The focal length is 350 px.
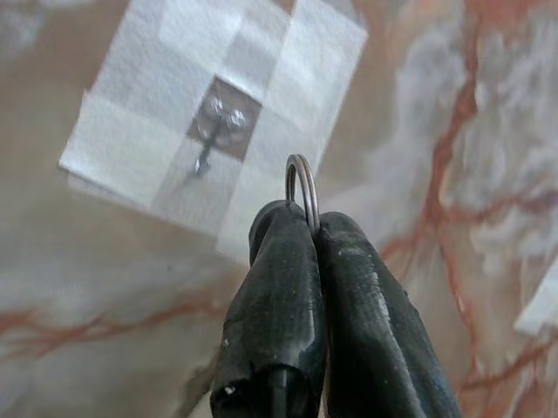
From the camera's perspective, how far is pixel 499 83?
189 mm

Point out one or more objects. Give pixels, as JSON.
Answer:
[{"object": "thin key ring", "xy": [302, 186]}]

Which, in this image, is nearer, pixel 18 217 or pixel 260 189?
pixel 18 217

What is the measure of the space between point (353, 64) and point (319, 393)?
5.33 inches

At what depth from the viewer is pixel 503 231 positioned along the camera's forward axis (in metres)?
0.237

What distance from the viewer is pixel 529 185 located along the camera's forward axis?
0.231 meters

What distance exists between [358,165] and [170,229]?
3.65 inches

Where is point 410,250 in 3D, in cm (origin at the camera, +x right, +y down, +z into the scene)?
(8.3, 2.8, 20.6)

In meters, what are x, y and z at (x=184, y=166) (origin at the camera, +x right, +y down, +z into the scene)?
(-0.034, -0.014, 0.138)

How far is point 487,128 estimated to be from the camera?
0.197 m

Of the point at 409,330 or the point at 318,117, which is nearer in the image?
the point at 409,330

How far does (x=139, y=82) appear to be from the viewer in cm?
12.3

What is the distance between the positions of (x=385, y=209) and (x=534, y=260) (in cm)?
17.1

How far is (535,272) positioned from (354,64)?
24.2 centimetres

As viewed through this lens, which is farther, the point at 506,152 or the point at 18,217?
the point at 506,152

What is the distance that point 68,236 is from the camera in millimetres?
131

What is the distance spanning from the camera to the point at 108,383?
0.527 feet

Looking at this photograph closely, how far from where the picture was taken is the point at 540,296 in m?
0.288
